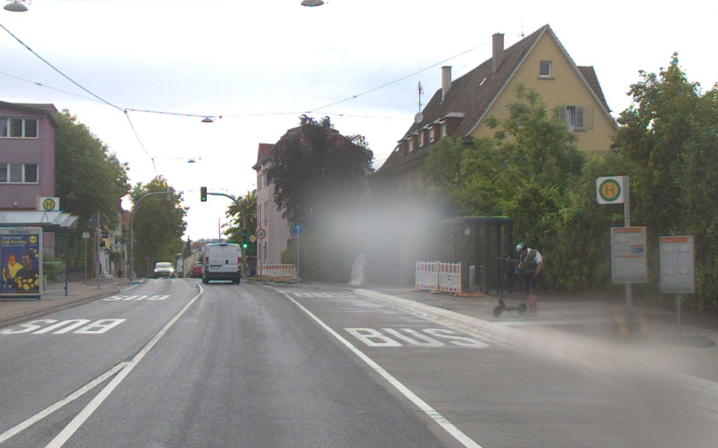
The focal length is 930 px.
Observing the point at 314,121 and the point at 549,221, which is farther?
the point at 314,121

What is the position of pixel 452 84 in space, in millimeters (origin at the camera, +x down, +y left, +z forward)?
(-9860, -6925, 70034)

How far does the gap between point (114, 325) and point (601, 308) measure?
1165 cm

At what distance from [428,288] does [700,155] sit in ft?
48.4

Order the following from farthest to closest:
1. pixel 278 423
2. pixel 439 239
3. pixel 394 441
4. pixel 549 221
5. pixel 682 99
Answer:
pixel 439 239 → pixel 549 221 → pixel 682 99 → pixel 278 423 → pixel 394 441

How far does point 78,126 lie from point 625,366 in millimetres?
58235

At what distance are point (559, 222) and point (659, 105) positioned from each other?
31.7 feet

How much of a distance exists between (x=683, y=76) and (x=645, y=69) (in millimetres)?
1080

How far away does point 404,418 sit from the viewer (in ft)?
29.6

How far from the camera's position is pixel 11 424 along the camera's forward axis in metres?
8.76

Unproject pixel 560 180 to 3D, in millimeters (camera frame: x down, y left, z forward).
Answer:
(-1580, -7730, 36578)

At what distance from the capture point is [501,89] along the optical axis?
177 feet

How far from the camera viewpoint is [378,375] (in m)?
11.9

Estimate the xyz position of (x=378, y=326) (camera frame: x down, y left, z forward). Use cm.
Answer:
(211, -42, 2004)

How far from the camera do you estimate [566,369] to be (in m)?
13.1

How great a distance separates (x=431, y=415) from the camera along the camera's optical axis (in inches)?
358

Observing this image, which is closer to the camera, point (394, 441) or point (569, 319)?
point (394, 441)

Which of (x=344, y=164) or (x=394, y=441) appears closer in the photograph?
(x=394, y=441)

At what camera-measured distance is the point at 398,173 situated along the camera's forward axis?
2640 inches

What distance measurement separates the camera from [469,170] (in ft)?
145

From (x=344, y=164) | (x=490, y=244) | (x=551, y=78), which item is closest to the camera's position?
(x=490, y=244)

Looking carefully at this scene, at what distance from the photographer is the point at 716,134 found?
2073 cm

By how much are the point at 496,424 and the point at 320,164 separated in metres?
58.9
